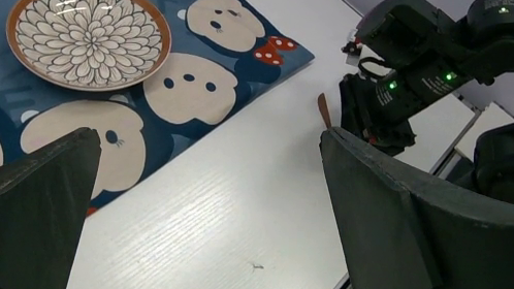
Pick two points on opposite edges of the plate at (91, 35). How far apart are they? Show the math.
Physical size ≈ 20.3 cm
Edges: (7, 35), (169, 35)
Apparent size = 169 - 7 = 162 px
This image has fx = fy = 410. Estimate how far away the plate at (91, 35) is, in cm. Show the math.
Depth = focal length × physical size / apparent size = 410 × 20.3 / 162 = 51.4 cm
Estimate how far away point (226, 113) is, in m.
0.55
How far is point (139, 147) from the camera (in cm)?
47.7
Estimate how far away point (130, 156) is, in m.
0.47
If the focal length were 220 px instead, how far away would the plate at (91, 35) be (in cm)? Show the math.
Depth = focal length × physical size / apparent size = 220 × 20.3 / 162 = 27.6 cm
